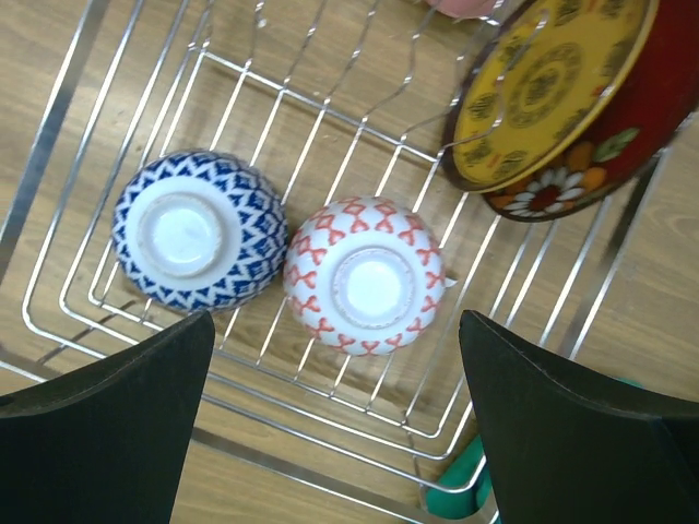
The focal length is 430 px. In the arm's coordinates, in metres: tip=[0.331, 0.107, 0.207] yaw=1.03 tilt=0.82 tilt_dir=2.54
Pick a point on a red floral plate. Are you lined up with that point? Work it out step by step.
Red floral plate: at (631, 118)
Where the gripper would land if lowered vertically: (329, 287)
Offset right in the picture ≈ 0.158 m
Offset up in the picture ≈ 0.091 m
Picture right, in the arm's axes = (cos(yaw), sin(yaw)) = (cos(1.03), sin(1.03)) = (0.515, 0.857)
Picture up, in the arm's axes = (-sin(yaw), cos(yaw)) = (-0.857, 0.515)
Move = offset right × picture right + offset up × picture up = 0.158 × (0.515, 0.857) + 0.091 × (-0.857, 0.515) = (0.003, 0.182) m
Goal = tip + move = (0.331, 0.107) + (0.003, 0.182) = (0.334, 0.289) m
Length of the move = √(0.003² + 0.182²) = 0.182 m
Lined up (within 0.02 m)? 0.182 ≥ 0.02, so no
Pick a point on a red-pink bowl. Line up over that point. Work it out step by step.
Red-pink bowl: at (366, 275)
Where the gripper would land if lowered vertically: (329, 287)
Offset right in the picture ≈ 0.021 m
Offset up in the picture ≈ 0.007 m
Picture right, in the arm's axes = (cos(yaw), sin(yaw)) = (cos(1.03), sin(1.03)) = (0.515, 0.857)
Picture up, in the arm's axes = (-sin(yaw), cos(yaw)) = (-0.857, 0.515)
Move = offset right × picture right + offset up × picture up = 0.021 × (0.515, 0.857) + 0.007 × (-0.857, 0.515) = (0.005, 0.022) m
Goal = tip + move = (0.331, 0.107) + (0.005, 0.022) = (0.336, 0.129) m
Length of the move = √(0.005² + 0.022²) = 0.023 m
Lined up already (within 0.02 m)? 0.023 ≥ 0.02, so no
